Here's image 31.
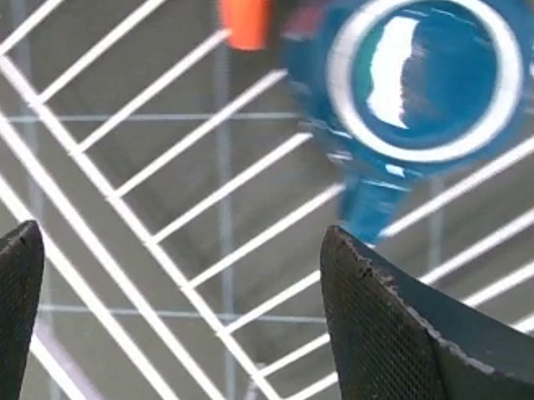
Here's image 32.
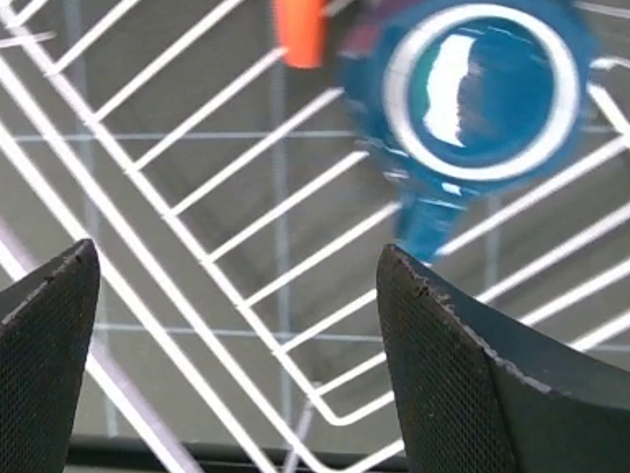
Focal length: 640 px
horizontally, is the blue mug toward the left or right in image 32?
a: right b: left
a
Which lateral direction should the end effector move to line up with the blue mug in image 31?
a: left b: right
b
